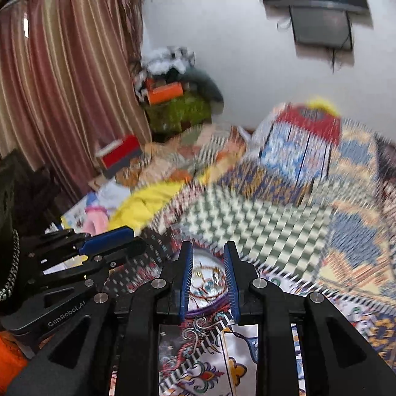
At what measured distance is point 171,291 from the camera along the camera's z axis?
0.246 ft

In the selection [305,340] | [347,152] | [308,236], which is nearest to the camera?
[305,340]

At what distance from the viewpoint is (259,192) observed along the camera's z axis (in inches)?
17.81

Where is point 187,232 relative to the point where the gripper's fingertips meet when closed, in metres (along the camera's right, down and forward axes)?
(-0.024, 0.022, 0.196)

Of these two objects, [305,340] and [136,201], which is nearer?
[305,340]

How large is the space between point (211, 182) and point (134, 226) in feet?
0.81

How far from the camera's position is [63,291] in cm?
9.1

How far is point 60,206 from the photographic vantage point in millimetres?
1387

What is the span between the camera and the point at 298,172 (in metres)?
0.48

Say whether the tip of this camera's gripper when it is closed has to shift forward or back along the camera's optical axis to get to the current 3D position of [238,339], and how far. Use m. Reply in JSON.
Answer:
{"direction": "forward", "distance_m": 0.057}

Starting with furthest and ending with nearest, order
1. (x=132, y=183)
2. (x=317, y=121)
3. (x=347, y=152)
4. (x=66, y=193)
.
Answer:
(x=66, y=193), (x=132, y=183), (x=317, y=121), (x=347, y=152)

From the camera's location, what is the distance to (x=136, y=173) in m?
0.81

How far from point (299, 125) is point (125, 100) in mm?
1554

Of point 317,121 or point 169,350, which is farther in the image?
point 317,121

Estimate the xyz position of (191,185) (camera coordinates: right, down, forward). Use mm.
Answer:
(-16, -29, 444)

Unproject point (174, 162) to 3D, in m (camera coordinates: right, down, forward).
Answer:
(-0.109, -0.162, 0.853)

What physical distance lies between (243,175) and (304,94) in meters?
1.10

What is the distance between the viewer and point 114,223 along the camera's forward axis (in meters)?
0.49

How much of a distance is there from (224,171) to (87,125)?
1446 millimetres

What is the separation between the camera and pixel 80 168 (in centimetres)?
141.6

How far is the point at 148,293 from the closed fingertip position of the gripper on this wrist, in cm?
6.3

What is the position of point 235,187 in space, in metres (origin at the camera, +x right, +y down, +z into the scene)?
(0.094, -0.026, 0.465)

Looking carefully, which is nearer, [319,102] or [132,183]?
[132,183]

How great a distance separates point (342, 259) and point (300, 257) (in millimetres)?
75

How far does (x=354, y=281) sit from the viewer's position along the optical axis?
177 millimetres

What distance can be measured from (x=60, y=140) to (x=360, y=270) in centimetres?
183.9

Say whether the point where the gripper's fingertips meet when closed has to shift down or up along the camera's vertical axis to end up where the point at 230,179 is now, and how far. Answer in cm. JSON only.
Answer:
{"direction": "up", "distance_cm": 8.9}
